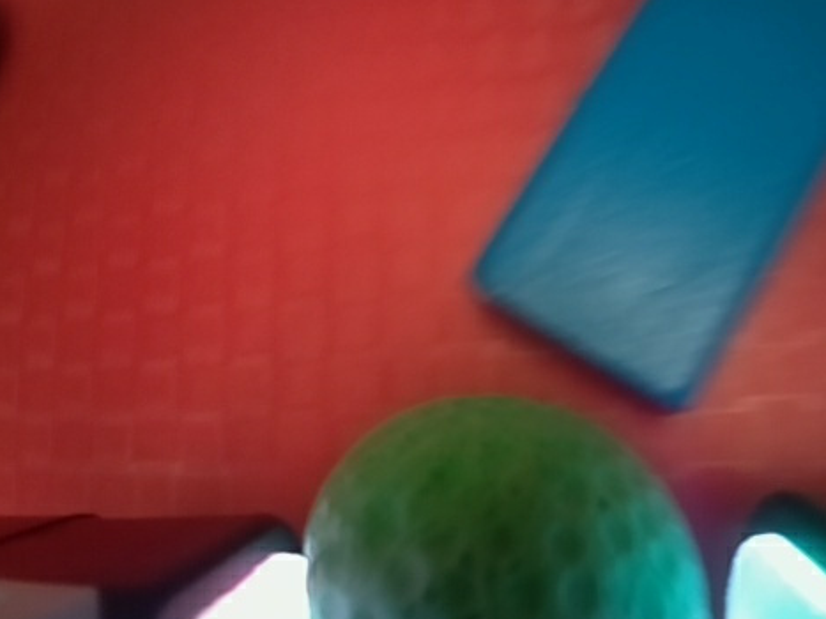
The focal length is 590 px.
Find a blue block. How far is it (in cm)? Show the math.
Position in the image: (697, 193)
Edge pixels: (591, 84), (803, 205)
Apparent span = sqrt((803 - 591)^2 + (205 - 84)^2) = 244 px
True span: about 3.5 cm
Distance = focal length * true span / apparent span = 590 * 3.5 / 244 = 8.5 cm
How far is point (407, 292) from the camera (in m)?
0.093
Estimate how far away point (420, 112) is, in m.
0.096
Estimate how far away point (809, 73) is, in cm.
8.3
